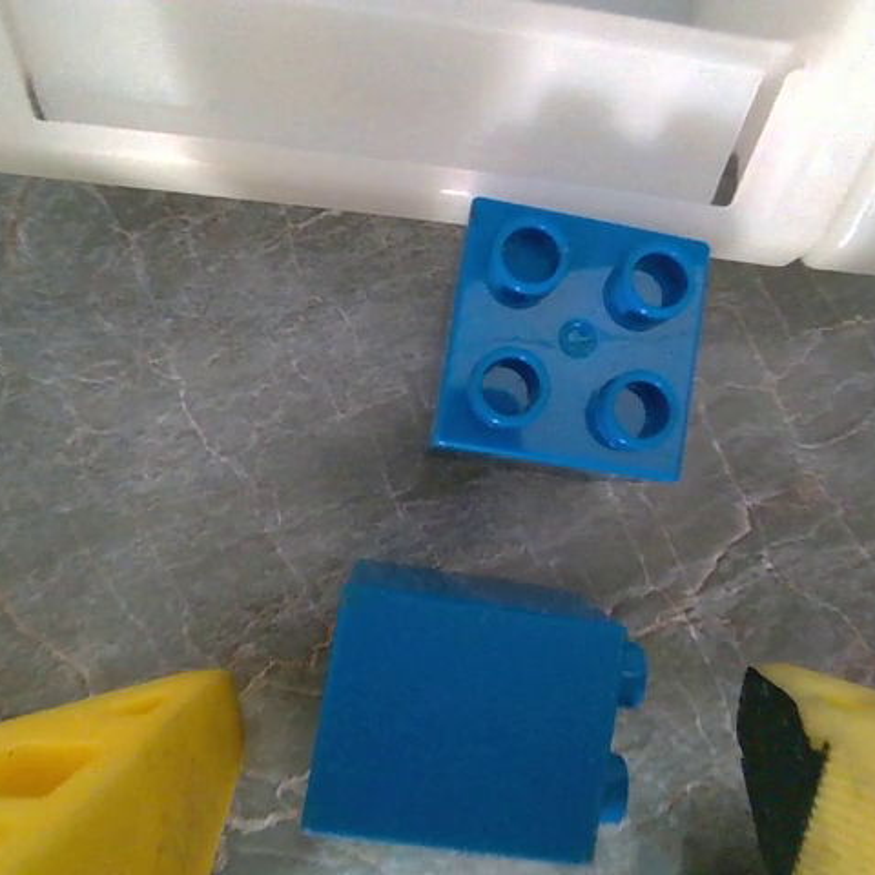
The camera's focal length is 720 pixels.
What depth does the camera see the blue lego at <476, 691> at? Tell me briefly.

Looking through the camera, the blue lego at <476, 691> is about 9.2cm away.

